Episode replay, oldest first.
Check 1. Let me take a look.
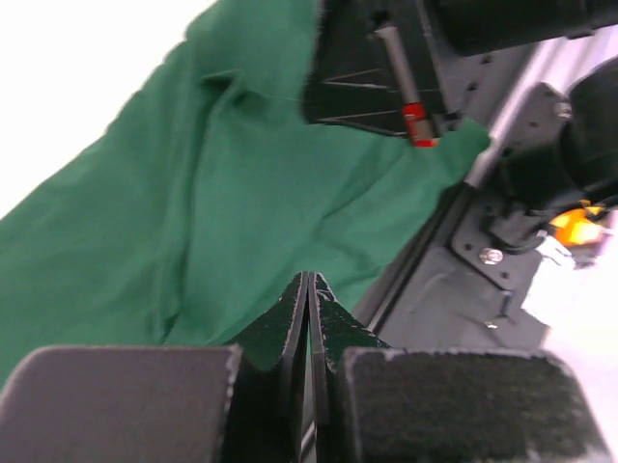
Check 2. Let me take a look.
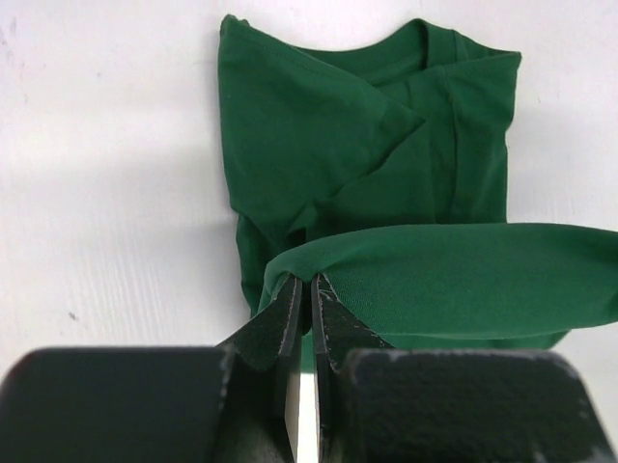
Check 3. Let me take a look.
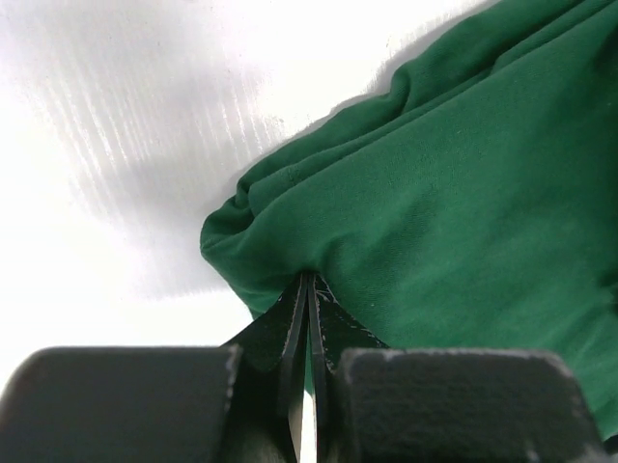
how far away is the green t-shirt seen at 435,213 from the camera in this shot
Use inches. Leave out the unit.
5.2
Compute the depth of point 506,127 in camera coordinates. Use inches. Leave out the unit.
5.0
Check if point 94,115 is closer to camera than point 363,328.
nope
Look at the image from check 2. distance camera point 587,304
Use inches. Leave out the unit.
7.6
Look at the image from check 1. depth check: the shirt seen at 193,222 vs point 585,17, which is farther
shirt seen at 193,222
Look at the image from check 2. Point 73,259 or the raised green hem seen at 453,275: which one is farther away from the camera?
point 73,259
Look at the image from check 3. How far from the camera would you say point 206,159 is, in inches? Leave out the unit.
5.7
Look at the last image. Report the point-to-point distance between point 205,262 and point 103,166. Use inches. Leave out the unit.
2.1
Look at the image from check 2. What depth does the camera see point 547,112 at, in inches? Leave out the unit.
12.5
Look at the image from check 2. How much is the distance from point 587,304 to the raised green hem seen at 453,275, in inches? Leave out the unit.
3.5
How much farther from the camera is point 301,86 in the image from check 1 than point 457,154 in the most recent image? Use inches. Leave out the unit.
6.0
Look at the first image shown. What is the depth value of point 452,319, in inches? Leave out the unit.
11.8
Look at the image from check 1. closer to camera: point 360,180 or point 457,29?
point 457,29
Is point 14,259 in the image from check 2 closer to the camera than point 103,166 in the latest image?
nope
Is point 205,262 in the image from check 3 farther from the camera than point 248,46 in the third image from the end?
nope
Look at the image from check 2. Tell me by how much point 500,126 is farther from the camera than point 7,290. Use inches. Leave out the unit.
1.6
